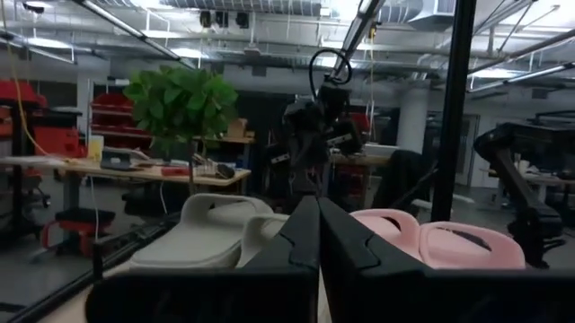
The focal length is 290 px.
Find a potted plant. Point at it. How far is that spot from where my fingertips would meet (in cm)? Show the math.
Where the fingertips would meet: at (316, 215), depth ≈ 11.0 cm
Potted plant: at (182, 97), depth ≈ 53.7 cm
Ahead = object depth − fingertip depth = 53.7 − 11.0 = 42.7 cm
Right of the fingertips ≈ -20.8 cm
Down from the fingertips ≈ -14.3 cm
Total distance = √(ahead² + right² + down²) = √(42.7² + (-20.8)² + (-14.3)²) = 49.6 cm
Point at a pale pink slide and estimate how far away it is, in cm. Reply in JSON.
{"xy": [434, 241], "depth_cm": 31.2}
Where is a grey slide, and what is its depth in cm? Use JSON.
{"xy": [204, 240], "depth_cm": 31.0}
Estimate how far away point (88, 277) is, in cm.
51.3
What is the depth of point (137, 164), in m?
2.338
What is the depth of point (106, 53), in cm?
464.9
